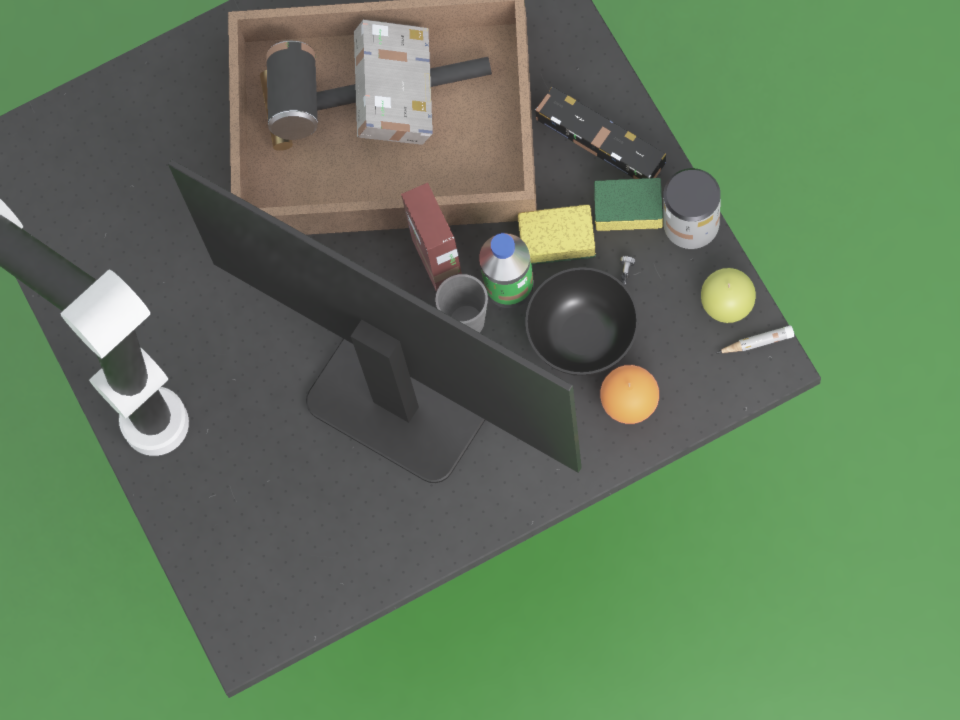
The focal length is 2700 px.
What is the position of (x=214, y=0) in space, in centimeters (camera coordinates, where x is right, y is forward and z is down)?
(-44.9, 457.4, -60.9)

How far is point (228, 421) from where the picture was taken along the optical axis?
3552mm

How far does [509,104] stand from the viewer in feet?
12.020

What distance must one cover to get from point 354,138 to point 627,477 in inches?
23.74

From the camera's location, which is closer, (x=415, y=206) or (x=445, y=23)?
(x=415, y=206)

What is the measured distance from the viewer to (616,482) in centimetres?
349.1

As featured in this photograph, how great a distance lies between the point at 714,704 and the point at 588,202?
0.934m

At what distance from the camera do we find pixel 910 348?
14.114ft

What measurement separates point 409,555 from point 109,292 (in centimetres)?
70.1

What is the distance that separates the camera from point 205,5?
4573 mm

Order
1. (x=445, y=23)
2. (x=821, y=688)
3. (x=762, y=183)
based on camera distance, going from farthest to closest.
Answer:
(x=762, y=183) → (x=821, y=688) → (x=445, y=23)

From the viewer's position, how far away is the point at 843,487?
13.903 feet

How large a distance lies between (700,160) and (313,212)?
105.4 cm

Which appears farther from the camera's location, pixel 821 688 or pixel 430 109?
pixel 821 688

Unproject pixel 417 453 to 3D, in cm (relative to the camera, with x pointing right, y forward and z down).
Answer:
(-8.1, 351.0, 12.1)

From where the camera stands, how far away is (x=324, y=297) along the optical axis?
330.1 centimetres

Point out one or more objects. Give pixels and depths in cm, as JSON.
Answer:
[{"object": "box", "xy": [392, 82], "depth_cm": 362.2}, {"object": "monitor", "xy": [397, 343], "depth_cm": 327.3}]

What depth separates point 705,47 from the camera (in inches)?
176.71
